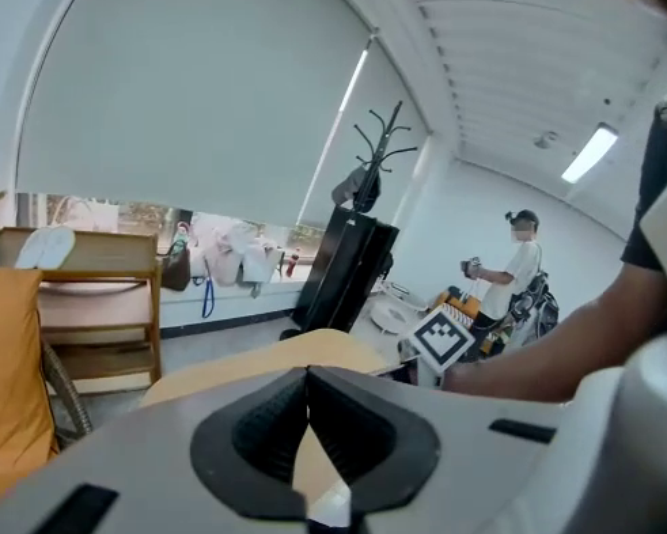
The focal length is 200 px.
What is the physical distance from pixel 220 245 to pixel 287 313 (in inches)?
34.13

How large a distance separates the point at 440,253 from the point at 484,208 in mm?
1032

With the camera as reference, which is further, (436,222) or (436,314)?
(436,222)

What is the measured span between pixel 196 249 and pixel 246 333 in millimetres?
687

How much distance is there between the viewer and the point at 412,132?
2159 mm

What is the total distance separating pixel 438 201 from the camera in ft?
10.83

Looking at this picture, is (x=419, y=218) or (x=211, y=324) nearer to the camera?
(x=211, y=324)

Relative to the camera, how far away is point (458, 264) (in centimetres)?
320.3

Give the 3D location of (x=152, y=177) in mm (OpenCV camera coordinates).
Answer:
(-851, -436, 707)

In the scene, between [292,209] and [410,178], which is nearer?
[292,209]

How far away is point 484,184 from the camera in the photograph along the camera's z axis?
115.75 inches

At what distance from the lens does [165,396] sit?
37.5 cm

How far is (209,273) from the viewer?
3.358 ft

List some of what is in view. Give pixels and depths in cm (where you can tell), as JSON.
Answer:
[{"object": "person", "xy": [516, 272]}, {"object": "coat stand", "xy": [375, 165], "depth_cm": 113.2}]

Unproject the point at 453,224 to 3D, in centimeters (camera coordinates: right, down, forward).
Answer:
(199.9, -68.4, 321.8)

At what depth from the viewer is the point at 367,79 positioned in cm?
133.1

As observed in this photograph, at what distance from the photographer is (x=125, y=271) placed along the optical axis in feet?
1.35

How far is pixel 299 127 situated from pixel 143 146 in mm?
926
